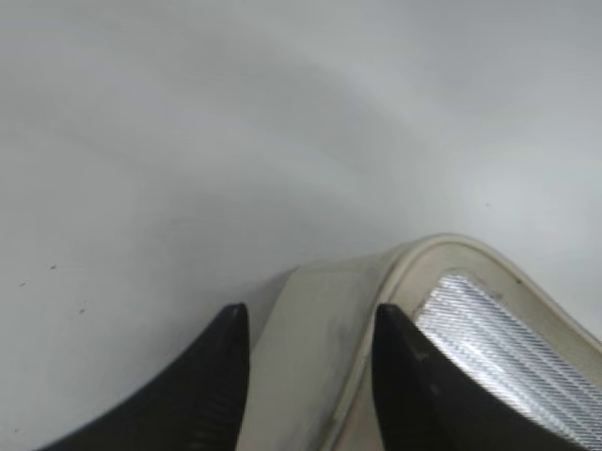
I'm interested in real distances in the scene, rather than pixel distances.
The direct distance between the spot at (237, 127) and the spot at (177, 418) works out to 0.271 metres.
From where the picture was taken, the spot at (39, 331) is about 0.276 metres away.
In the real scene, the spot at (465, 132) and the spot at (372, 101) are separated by 0.076 metres, point to point.
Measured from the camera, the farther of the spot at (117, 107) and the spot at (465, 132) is the spot at (465, 132).
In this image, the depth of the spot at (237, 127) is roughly 0.324 metres.
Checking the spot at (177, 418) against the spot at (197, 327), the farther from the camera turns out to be the spot at (197, 327).
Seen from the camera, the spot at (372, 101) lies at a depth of 0.349 metres.
